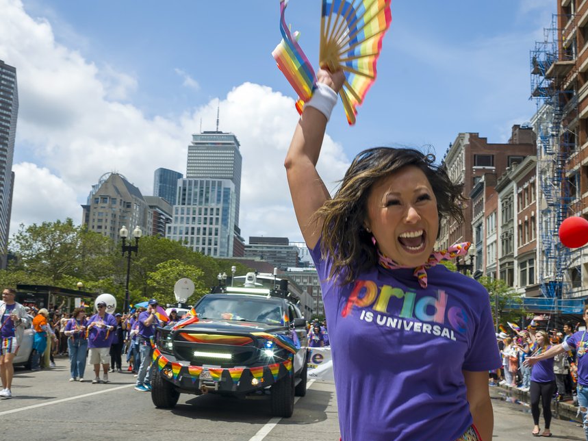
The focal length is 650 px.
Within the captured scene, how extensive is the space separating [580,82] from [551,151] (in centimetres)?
542

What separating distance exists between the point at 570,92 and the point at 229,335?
39.4 meters

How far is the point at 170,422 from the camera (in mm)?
9163

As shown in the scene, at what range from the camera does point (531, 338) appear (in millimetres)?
18637

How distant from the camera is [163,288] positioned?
7565 centimetres

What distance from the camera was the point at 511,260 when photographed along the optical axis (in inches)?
2281

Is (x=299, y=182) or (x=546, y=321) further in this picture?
(x=546, y=321)

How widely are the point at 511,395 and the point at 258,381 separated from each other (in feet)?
42.1

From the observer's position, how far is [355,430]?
2.09 metres

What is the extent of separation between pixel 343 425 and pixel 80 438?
6.38 metres

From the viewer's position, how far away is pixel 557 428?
11.9 m

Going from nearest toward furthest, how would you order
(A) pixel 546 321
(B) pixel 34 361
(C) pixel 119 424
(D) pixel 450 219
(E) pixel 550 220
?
1. (D) pixel 450 219
2. (C) pixel 119 424
3. (B) pixel 34 361
4. (A) pixel 546 321
5. (E) pixel 550 220

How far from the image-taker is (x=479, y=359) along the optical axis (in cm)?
217

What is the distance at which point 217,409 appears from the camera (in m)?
11.0

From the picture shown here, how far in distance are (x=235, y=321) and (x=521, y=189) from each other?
4886 cm

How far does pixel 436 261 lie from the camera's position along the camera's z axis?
2229 millimetres

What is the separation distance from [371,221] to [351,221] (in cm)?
7

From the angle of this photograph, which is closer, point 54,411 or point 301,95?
point 301,95

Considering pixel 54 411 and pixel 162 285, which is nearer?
pixel 54 411

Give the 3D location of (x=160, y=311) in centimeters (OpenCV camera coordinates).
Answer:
(-338, 232, 1665)

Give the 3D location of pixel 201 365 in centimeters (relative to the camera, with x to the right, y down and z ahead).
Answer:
(-139, 218, 984)

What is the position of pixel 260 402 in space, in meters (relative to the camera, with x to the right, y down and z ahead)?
(-0.63, 3.44, 12.29)

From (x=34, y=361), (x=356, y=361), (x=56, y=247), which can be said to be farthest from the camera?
(x=56, y=247)
